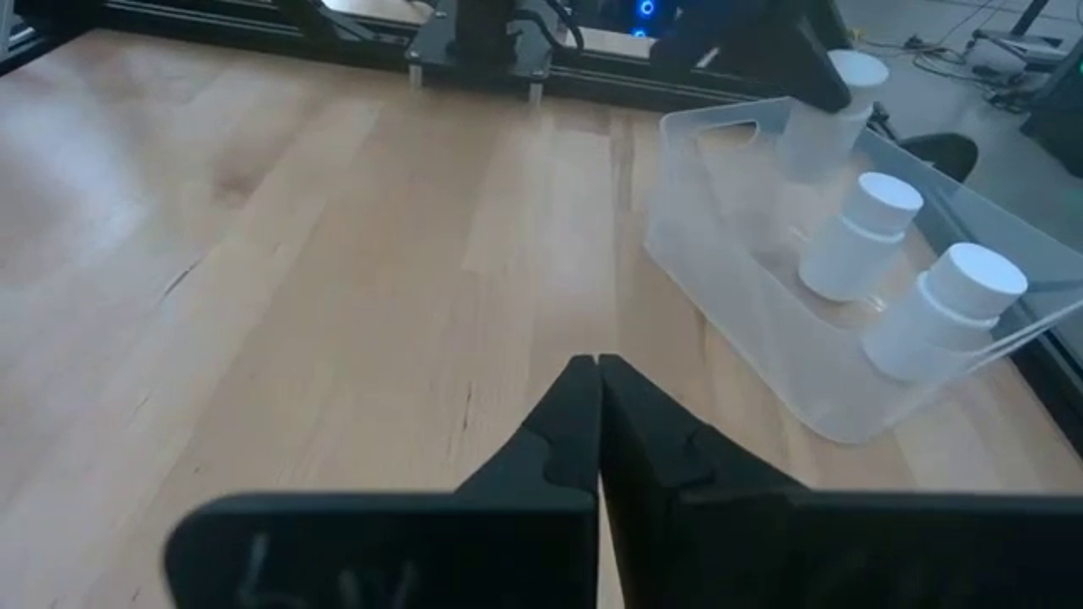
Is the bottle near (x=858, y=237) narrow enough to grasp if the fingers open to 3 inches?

yes

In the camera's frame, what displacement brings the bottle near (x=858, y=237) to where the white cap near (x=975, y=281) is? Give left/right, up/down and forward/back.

1 inch to the right, 1 inch down and 2 inches back

